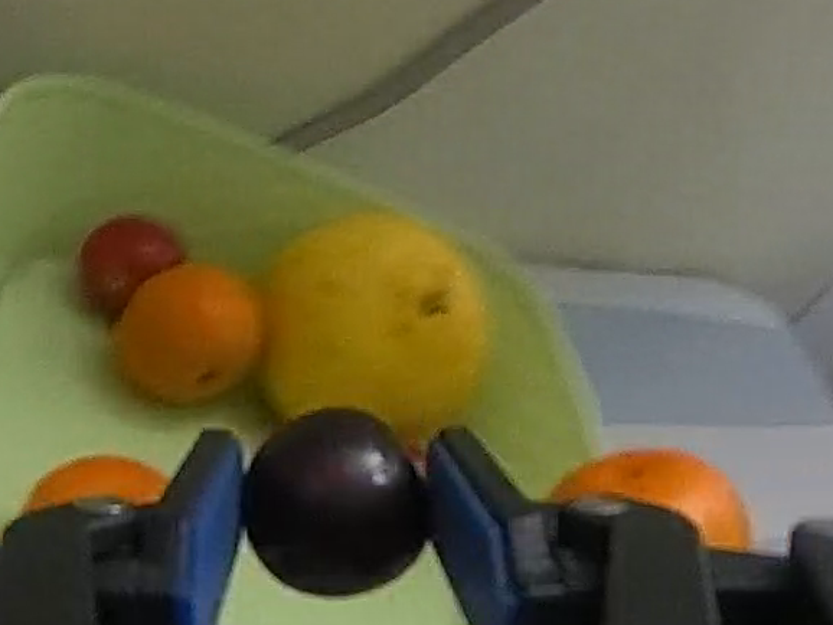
Seen from the camera, in which direction would pushing the yellow fruit @ (x=369, y=307) sideways never bring it nearer to the orange tomato @ (x=185, y=339): right or left?
right
Which way does the orange tomato @ (x=185, y=339) slide in the picture if it's pulled toward the yellow fruit @ (x=369, y=307), right or left?
right
